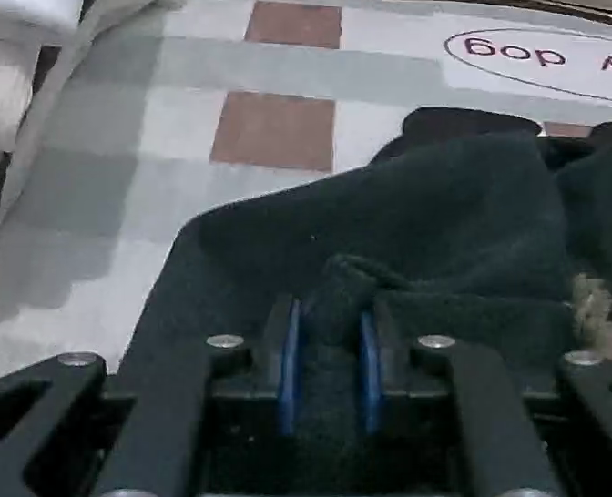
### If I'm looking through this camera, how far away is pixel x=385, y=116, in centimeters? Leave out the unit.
41.7

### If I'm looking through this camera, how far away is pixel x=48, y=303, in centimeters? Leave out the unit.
30.3

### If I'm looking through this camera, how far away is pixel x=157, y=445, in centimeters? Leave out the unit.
7.7

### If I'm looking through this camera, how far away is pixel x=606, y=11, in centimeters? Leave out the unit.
54.0

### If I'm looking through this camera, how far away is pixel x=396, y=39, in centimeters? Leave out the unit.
48.3

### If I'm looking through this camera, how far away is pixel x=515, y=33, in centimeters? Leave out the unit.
50.3

